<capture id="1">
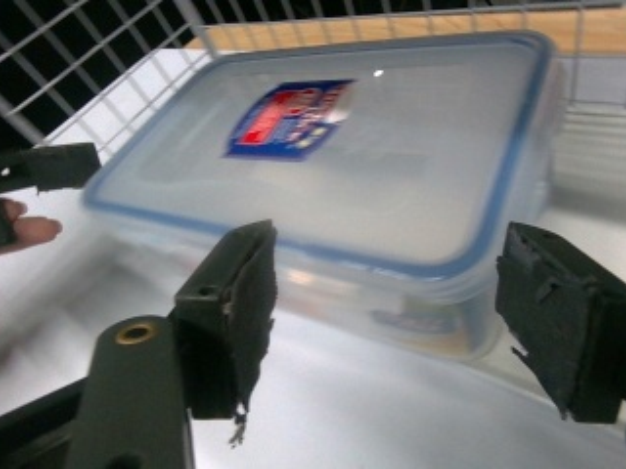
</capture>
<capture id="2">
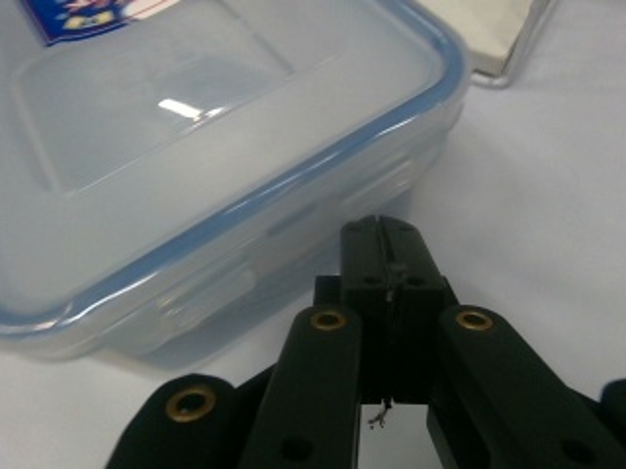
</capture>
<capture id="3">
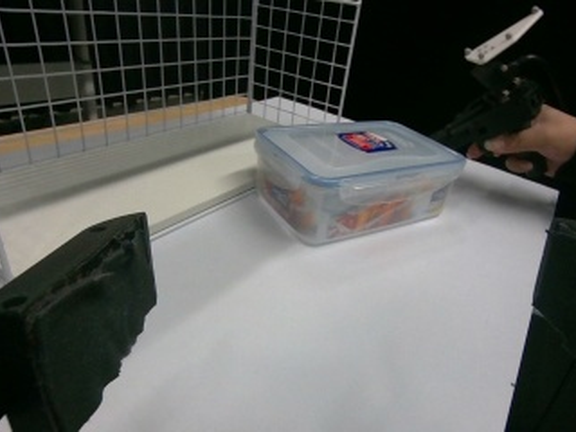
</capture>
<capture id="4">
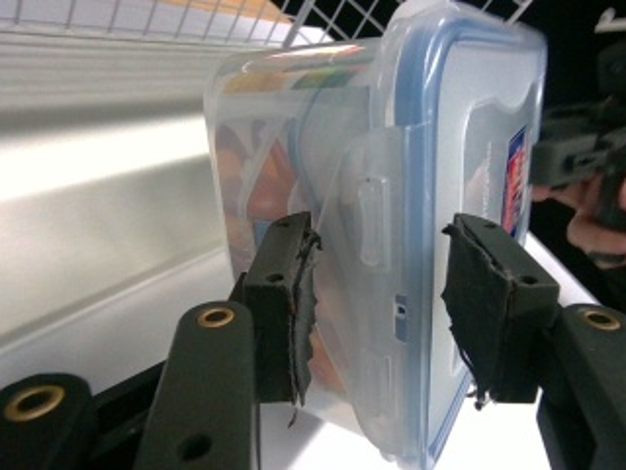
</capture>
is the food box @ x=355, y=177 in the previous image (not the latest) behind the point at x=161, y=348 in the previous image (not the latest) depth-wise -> Yep
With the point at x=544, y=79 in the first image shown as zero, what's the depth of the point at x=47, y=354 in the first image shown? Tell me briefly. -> 4.9 inches farther.
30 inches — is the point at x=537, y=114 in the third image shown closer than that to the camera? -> Yep
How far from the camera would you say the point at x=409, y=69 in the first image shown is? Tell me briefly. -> Estimated at 7.1 inches.
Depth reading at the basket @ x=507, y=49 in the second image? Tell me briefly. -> 6.9 inches, roughly.
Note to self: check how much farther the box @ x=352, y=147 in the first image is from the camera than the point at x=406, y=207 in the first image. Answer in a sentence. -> The box @ x=352, y=147 in the first image is 1.1 inches farther back.
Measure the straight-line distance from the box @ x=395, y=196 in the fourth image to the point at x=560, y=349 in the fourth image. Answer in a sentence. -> That's roughly 1.7 inches.
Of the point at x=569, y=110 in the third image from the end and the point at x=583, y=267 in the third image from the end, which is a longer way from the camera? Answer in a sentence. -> It's the point at x=569, y=110 in the third image from the end.
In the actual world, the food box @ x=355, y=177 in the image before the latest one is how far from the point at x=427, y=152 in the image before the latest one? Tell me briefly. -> Estimated: 4.5 inches.
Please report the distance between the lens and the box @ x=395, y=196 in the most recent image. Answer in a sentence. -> The depth is 3.6 inches.
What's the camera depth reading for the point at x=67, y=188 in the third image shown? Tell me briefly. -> Roughly 13.8 inches from the viewpoint.
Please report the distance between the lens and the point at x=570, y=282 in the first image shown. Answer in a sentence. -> It's 2.8 inches away.
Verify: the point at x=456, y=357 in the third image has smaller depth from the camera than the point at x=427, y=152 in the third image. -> Yep
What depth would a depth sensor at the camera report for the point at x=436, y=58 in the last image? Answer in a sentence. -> The camera is 3.4 inches from the point at x=436, y=58 in the last image.
